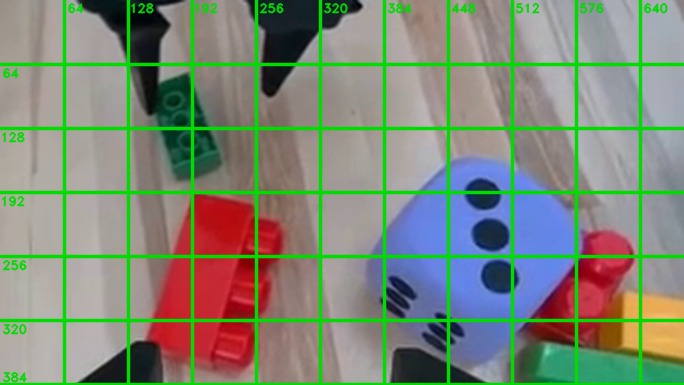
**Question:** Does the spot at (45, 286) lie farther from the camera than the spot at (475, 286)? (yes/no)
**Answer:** Yes.

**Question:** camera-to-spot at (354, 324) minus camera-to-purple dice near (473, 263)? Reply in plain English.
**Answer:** The extra depth of the spot at (354, 324) over the purple dice near (473, 263) is 6.4 cm.

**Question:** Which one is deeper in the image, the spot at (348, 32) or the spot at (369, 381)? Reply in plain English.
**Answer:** Looking at the spot at (369, 381) and the spot at (348, 32), the one further back is the spot at (348, 32).

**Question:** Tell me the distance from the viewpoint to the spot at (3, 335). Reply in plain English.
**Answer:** The estimated depth of the spot at (3, 335) from the camera is 38.4 cm.

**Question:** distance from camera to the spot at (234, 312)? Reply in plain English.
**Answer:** Along the camera's viewing axis, the spot at (234, 312) is 38.2 cm out.

